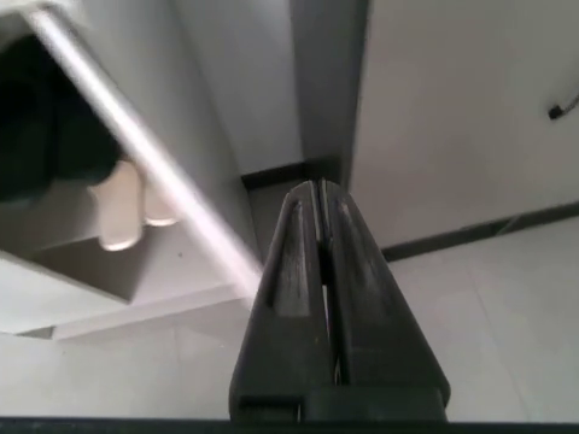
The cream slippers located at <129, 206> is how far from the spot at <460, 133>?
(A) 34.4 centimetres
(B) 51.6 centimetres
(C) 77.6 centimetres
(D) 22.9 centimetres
B
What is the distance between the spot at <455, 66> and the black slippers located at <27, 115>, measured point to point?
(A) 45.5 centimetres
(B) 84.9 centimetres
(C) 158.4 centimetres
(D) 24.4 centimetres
A
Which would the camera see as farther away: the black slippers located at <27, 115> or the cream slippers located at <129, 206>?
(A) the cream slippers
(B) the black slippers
A
